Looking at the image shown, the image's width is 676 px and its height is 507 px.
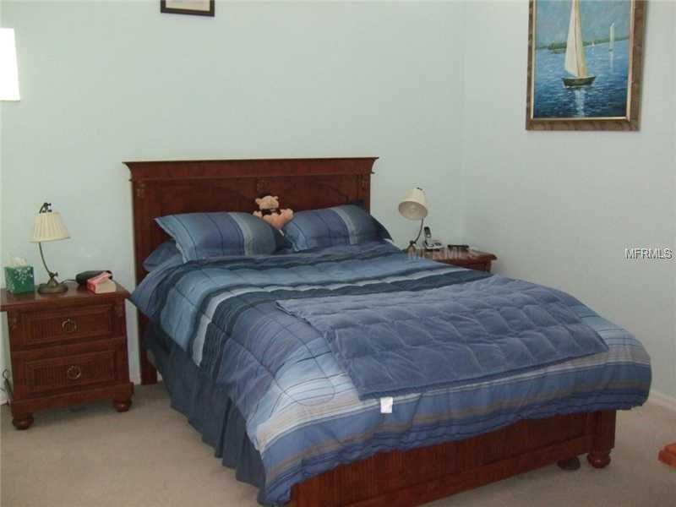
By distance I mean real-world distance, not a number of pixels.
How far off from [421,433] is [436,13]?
10.4 feet

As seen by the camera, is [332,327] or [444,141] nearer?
[332,327]

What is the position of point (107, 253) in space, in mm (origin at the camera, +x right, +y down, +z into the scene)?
(-1249, 2, 3838)

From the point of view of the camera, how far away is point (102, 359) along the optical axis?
3461 millimetres

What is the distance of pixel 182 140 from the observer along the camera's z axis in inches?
156

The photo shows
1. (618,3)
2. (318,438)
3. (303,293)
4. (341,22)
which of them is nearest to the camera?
(318,438)

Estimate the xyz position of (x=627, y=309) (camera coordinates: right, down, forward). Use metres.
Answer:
(1.54, 0.30, 3.77)

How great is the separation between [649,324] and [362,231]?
1611 millimetres

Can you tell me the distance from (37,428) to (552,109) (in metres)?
3.23

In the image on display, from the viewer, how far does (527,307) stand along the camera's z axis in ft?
9.07

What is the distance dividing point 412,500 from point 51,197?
239cm

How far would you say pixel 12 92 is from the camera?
3.01m

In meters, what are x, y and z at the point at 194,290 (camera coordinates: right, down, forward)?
(-0.65, 0.17, 3.20)

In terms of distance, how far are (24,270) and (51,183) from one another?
506 mm

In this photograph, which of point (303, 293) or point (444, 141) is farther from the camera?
point (444, 141)

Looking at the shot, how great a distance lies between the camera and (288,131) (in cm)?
427

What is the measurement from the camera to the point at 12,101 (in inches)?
137

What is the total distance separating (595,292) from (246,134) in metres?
2.18

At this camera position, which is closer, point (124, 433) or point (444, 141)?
point (124, 433)

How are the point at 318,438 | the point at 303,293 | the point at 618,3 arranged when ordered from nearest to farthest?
1. the point at 318,438
2. the point at 303,293
3. the point at 618,3

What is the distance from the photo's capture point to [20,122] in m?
3.54

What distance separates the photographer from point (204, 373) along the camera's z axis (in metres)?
2.99

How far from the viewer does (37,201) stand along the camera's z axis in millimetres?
3619
